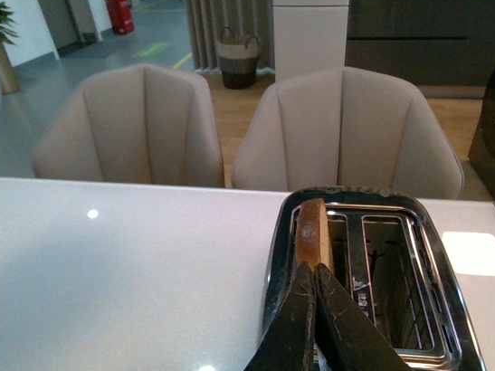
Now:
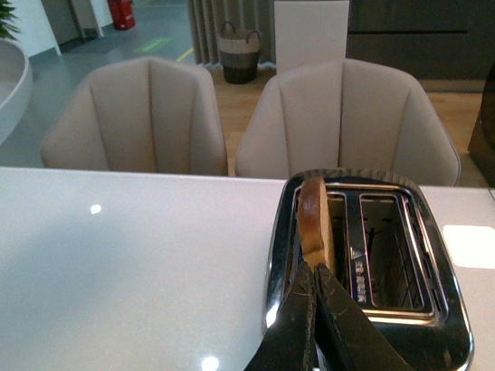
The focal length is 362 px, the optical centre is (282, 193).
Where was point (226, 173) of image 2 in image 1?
[223, 184]
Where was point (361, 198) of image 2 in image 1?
[363, 220]
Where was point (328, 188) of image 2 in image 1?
[328, 209]
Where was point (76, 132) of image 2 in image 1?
[69, 141]
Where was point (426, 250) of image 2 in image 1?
[434, 279]
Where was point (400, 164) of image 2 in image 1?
[401, 175]
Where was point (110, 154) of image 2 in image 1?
[104, 162]
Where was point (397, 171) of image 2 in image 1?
[399, 183]
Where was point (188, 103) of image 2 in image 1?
[184, 111]
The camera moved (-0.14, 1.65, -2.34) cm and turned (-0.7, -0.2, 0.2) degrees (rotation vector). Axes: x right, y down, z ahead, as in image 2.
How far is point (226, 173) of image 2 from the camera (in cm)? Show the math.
Match in image 1: (223, 184)
Lens distortion: small
Corrected for the turn = (223, 184) rotated by (0.7, 0.2, -0.2) degrees = (224, 180)
Parallax in y = 180 − 173 = 7 px, too small to triangulate
Estimated depth ≈ 88.1 cm
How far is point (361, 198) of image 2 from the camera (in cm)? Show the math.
Match in image 1: (363, 220)
Lens distortion: small
Corrected for the turn = (363, 220) rotated by (0.7, 0.2, -0.2) degrees = (364, 215)
Parallax in y = 215 − 198 = 17 px
Pixels from centre = 215 − 193 = 22 px
Depth = (focal length × move down − pixels from centre × move ahead) ÷ parallax = (362 × 1.65 − 22 × (-2.34)) ÷ 17 = (597.3 − (-51.48)) ÷ 17 = 648.78 ÷ 17 = 38.2 cm
